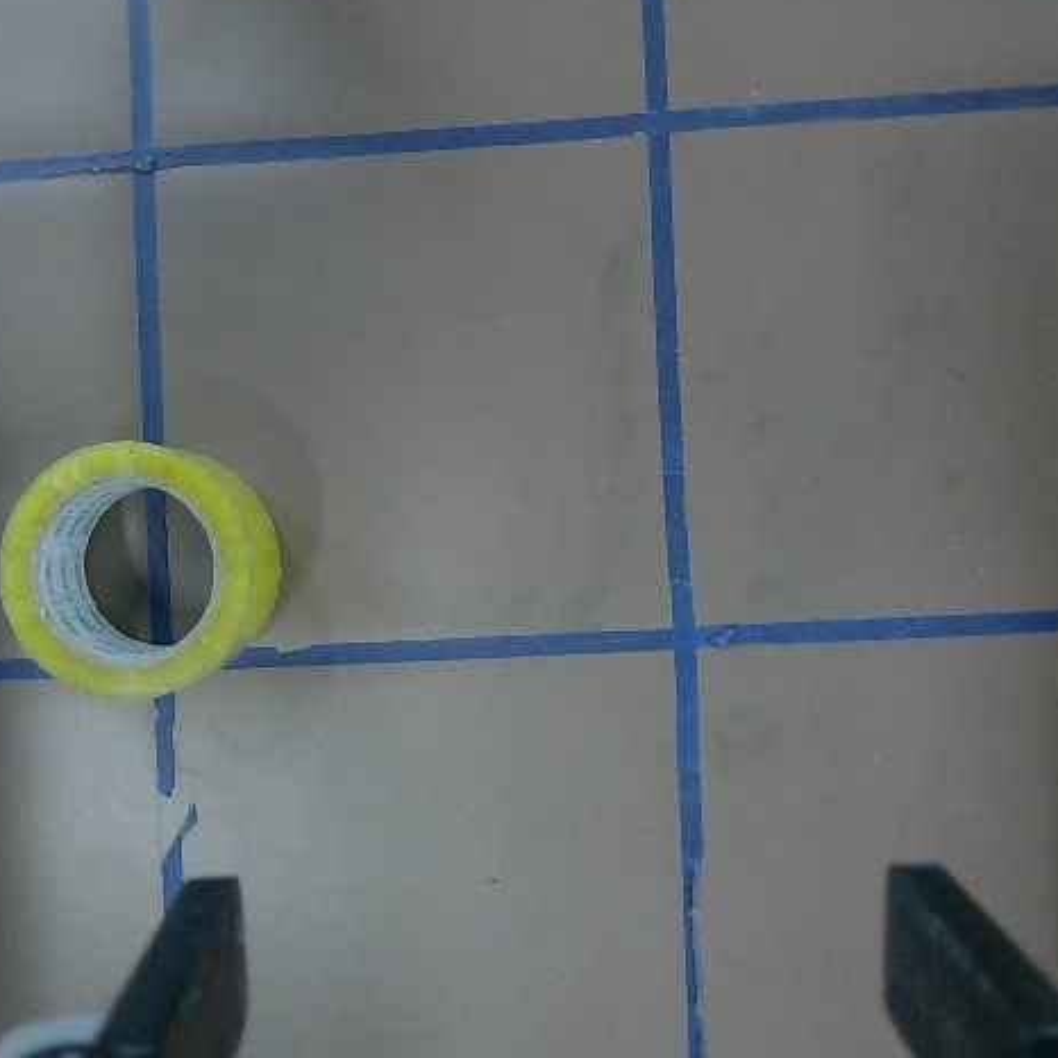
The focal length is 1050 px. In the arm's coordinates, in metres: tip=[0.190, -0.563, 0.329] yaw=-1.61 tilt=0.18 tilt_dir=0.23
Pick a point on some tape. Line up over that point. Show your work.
Tape: pixel (53, 614)
Spot straight below the gripper: (547, 687)
Error right in the picture: about -0.211 m
Error up in the picture: about 0.039 m
Picture right, in the arm's axes = (cos(yaw), sin(yaw)) = (cos(-1.61), sin(-1.61)) = (-0.039, -0.999)
Picture up, in the arm's axes = (-sin(yaw), cos(yaw)) = (0.999, -0.039)
Move = error right * picture right + error up * picture up = -0.211 * (-0.039, -0.999) + 0.039 * (0.999, -0.039) = (0.047, 0.209) m
Goal = tip + move = (0.190, -0.563) + (0.047, 0.209) = (0.237, -0.354) m
Length of the move = sqrt(0.047^2 + 0.209^2) = 0.214 m
Already lined up (within 0.02 m)? 0.214 >= 0.02, so no
